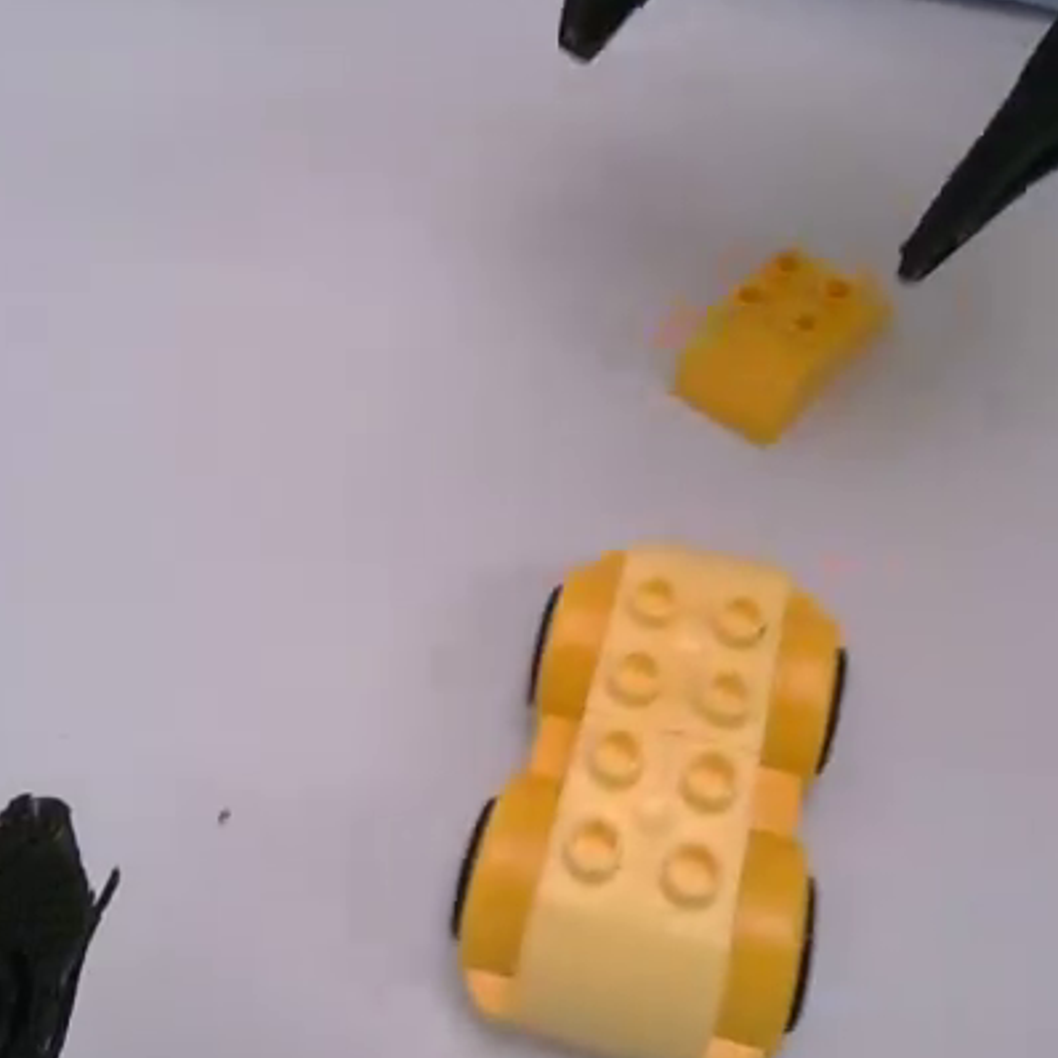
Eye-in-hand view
Looking at the car at 657,836, how wide is it, in inches? Format: JSON
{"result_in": 2.1}
The length of the car at 657,836 is what, in inches? Format: JSON
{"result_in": 3.5}
